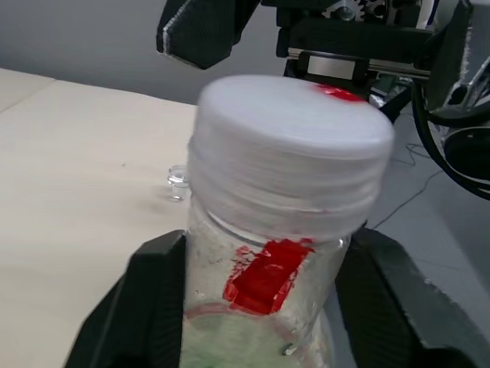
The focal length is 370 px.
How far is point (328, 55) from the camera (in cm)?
14.1
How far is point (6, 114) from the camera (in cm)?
47.5
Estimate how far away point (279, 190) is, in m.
0.066
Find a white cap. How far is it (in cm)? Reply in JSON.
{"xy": [288, 158], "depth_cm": 6.2}
